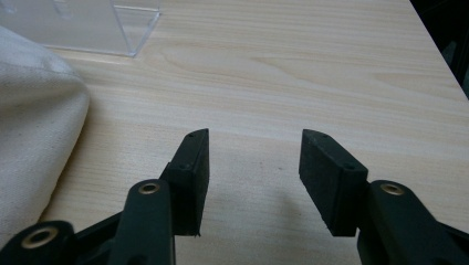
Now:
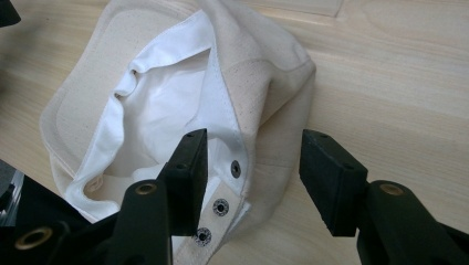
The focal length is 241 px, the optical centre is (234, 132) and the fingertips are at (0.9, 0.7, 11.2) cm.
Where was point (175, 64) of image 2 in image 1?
out of view
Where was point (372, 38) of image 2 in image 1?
[169, 73]
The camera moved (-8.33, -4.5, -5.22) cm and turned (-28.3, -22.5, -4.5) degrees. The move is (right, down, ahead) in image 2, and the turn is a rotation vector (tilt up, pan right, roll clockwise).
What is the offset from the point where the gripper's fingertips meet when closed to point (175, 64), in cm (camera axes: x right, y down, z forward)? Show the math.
In image 1: out of view, so can't triangulate
Depth by eye: about 21.8 cm
Right of the camera = (x - centre x) * depth / focal length = (175 - 234) * 21.8 / 241 = -5.3 cm
Down from the camera = (y - centre y) * depth / focal length = (64 - 132) * 21.8 / 241 = -6.2 cm
From the fingertips = (right, down, depth) - fingertips = (-5.3, -6.2, 21.8) - (0.9, 0.7, 11.2) = (-6.2, -6.9, 10.6) cm
If I closed now, would that point be between the fingertips? no
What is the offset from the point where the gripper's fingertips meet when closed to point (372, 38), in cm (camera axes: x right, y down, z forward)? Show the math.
In image 1: (169, 73)
Lens distortion: small
Corrected for the turn = (169, 73) rotated by (28.3, 22.5, 4.5) degrees = (274, -85)
Parallax in y = -85 - 38 = -123 px
Pixels from centre = -85 - 132 = -217 px
Depth = (focal length * move down - pixels from centre * move ahead) / parallax = (241 * (-4.5) - (-217) * (-5.22)) / (-123) = (-1084.5 - 1132.74) / (-123) = -2217.24 / (-123) = 18.0 cm
Right of the camera = (x - centre x) * depth / focal length = (372 - 234) * 18.0 / 241 = 10.3 cm
Down from the camera = (y - centre y) * depth / focal length = (38 - 132) * 18.0 / 241 = -7.0 cm
From the fingertips = (right, down, depth) - fingertips = (10.3, -7.0, 18.0) - (0.9, 0.7, 11.2) = (9.4, -7.7, 6.8) cm
If I closed now, would that point be between the fingertips? no
